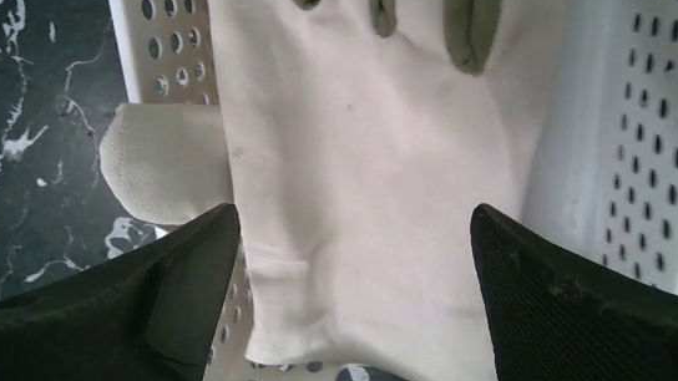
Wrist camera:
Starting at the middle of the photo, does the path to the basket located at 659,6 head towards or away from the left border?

away from

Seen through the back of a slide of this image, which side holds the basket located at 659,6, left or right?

left

